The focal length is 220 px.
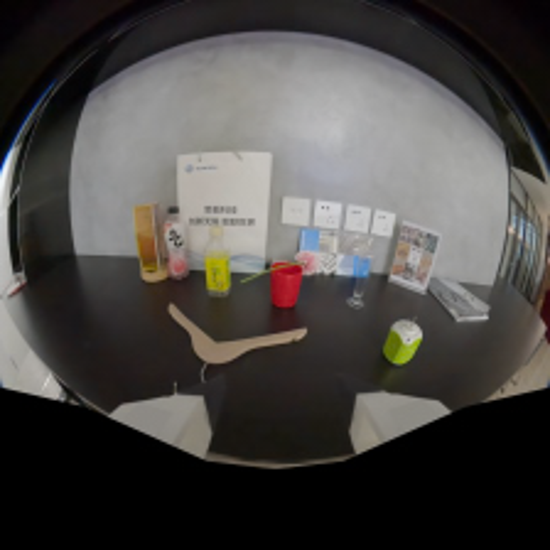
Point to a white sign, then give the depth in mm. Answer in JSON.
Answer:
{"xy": [224, 197], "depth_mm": 535}

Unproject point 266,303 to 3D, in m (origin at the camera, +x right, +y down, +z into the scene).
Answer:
(-0.021, 0.064, 0.510)

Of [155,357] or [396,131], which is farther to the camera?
[396,131]

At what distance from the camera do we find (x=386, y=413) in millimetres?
72

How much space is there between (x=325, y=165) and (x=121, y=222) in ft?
2.503

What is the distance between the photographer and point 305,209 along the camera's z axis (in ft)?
2.093

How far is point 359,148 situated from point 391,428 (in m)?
0.709

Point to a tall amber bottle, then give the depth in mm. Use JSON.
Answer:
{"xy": [151, 244], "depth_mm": 527}

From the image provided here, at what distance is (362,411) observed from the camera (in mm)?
84

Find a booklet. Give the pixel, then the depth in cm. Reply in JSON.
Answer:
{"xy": [457, 298], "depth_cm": 56.9}

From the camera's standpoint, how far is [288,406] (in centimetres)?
26.6

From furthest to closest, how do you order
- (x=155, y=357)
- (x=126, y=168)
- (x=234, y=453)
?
(x=126, y=168)
(x=155, y=357)
(x=234, y=453)

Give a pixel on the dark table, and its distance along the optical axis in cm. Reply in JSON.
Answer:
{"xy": [111, 308], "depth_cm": 41.8}

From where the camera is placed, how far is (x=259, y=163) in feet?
1.621

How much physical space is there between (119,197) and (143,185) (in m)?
0.133

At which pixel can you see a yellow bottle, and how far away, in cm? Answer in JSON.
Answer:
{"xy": [217, 263], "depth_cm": 47.1}

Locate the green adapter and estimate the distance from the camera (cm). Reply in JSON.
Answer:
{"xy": [401, 342], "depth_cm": 30.8}

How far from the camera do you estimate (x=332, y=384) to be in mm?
303

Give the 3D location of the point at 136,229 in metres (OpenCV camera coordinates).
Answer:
(-0.396, -0.134, 0.509)

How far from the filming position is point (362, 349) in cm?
37.6

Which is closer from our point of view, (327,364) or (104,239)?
(327,364)

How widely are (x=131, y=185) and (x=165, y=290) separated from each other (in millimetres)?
441

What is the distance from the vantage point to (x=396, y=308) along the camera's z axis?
0.518 meters
